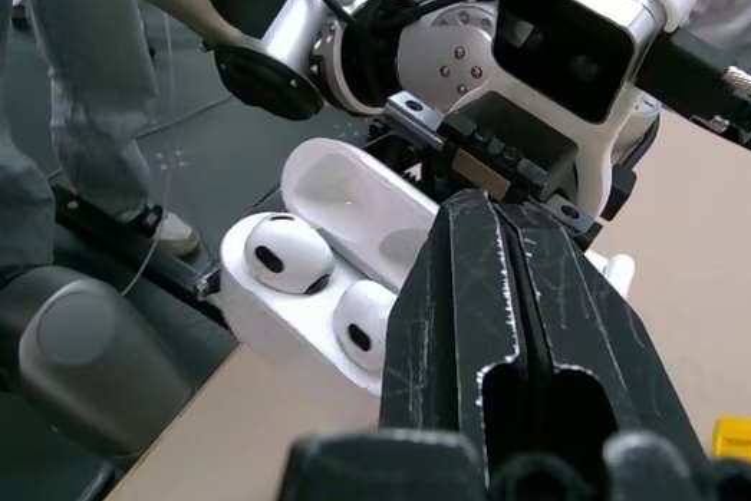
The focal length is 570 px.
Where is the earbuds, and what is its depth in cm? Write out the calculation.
Location: (286, 253)
Edge pixels: (252, 228), (322, 284)
Span in pixels = √((322 - 252)² + (284 - 228)²) = 90 px
Actual span ≈ 2.1 cm
Distance = focal length × actual span / span in pixels = 570 × 2.1 / 90 = 13.3 cm
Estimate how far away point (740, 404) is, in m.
0.381
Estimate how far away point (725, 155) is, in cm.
63.7
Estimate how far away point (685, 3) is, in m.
0.141
